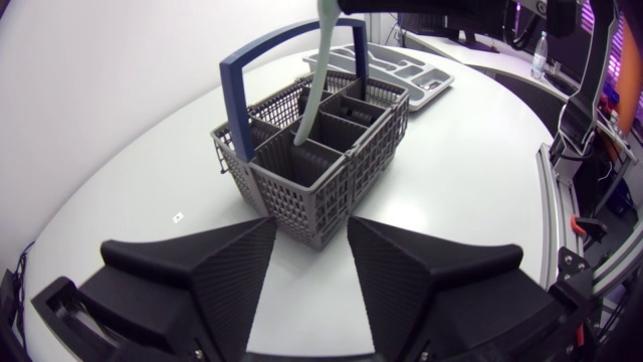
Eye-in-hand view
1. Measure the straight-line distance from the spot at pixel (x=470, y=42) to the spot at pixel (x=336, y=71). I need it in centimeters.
Just about 136.6 centimeters.
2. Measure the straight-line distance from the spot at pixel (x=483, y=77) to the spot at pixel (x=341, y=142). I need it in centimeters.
Just about 76.1 centimeters.
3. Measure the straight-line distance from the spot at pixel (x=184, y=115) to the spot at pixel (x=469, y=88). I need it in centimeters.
Just about 83.3 centimeters.
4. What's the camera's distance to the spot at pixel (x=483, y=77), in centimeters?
Close to 62.4 centimeters.
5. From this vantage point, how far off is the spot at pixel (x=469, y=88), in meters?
It's 0.546 meters away.
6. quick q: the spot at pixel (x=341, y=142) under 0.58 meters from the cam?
yes
